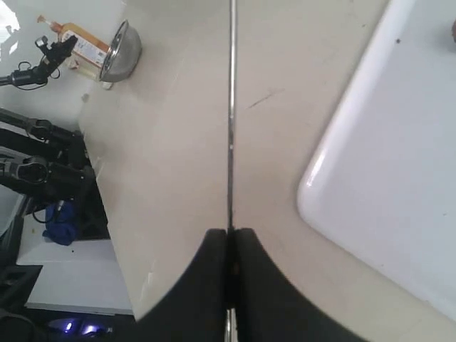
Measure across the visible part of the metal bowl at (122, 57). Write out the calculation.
True size: about 19.8 cm
Opposite edges: (112, 82), (134, 28)
Apparent size = sqrt((134 - 112)^2 + (82 - 28)^2) = 58 px
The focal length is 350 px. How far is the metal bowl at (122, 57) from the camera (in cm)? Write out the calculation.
Depth = focal length * true size / apparent size = 350 * 19.8 / 58 = 119.5 cm
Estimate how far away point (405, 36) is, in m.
0.289
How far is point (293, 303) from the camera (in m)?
0.074
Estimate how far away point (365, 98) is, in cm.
29.8
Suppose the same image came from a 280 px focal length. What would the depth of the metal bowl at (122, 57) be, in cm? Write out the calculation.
Depth = focal length * true size / apparent size = 280 * 19.8 / 58 = 95.6 cm
